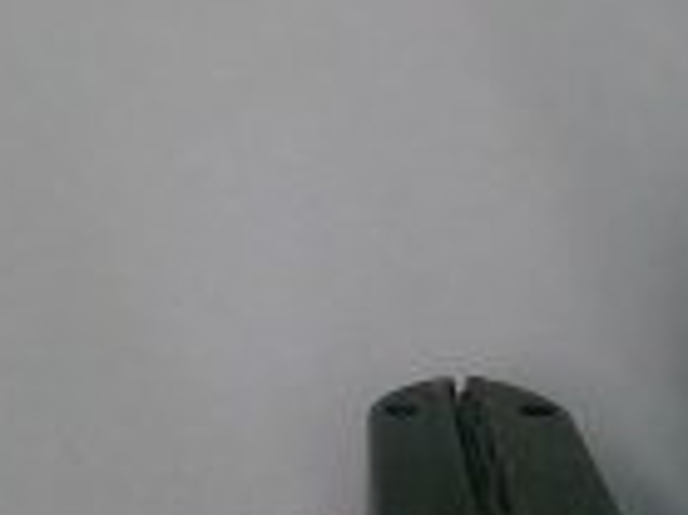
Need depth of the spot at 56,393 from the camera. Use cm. 11.9
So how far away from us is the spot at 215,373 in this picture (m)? 0.118
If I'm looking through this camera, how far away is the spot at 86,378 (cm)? 11.9
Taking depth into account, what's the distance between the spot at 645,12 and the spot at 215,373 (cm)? 6.3
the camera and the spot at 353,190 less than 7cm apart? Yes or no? no
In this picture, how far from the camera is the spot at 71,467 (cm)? 11.6
